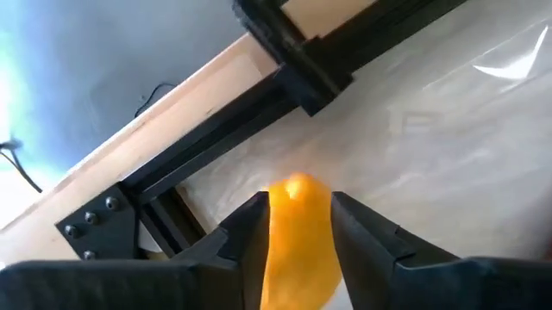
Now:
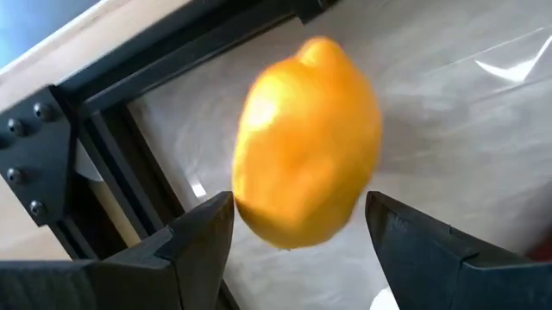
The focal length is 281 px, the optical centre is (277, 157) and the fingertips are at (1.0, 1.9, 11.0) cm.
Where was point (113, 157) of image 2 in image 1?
[169, 230]
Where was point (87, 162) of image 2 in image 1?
[148, 238]
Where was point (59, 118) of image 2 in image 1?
[125, 207]
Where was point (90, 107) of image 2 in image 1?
[149, 194]
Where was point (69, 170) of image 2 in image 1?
[135, 246]
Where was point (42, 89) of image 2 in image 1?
[112, 186]
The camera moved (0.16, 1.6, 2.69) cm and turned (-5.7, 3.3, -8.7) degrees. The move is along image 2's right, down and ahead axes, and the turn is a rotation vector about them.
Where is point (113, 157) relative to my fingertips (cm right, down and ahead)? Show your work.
Match in image 1: (169, 230)
Lens distortion: small
With the camera's turn undone = (169, 230) rotated by (5.7, -3.3, 8.7) degrees = (144, 184)
Parallax in x = 144 - 113 = 31 px
Pixels from centre = 144 - 277 = -133 px
Depth = (focal length * move right - pixels from centre * move ahead) / parallax = (281 * 0.16 - (-133) * 2.69) / 31 = (44.96 - (-357.77)) / 31 = 402.73 / 31 = 13.0 cm
Right of the camera = (x - centre x) * depth / focal length = (113 - 277) * 13.0 / 281 = -7.6 cm
Down from the camera = (y - centre y) * depth / focal length = (157 - 157) * 13.0 / 281 = 0.0 cm
From the fingertips = (right, down, depth) - fingertips = (-7.6, 0.0, 13.0) - (1.0, 1.9, 11.0) = (-8.6, -1.9, 2.0) cm
Between the fingers? no
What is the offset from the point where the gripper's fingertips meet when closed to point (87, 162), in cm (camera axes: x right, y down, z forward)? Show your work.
Match in image 1: (148, 238)
Lens distortion: small
With the camera's turn undone = (148, 238) rotated by (5.7, -3.3, 8.7) degrees = (122, 189)
Parallax in x = 122 - 87 = 35 px
Pixels from centre = 122 - 277 = -155 px
Depth = (focal length * move right - pixels from centre * move ahead) / parallax = (281 * 0.16 - (-155) * 2.69) / 35 = (44.96 - (-416.95)) / 35 = 461.91 / 35 = 13.2 cm
Right of the camera: about -9.1 cm
Down from the camera: about 0.2 cm
From the fingertips = (right, down, depth) - fingertips = (-9.1, 0.2, 13.2) - (1.0, 1.9, 11.0) = (-10.1, -1.7, 2.2) cm
Between the fingers? no
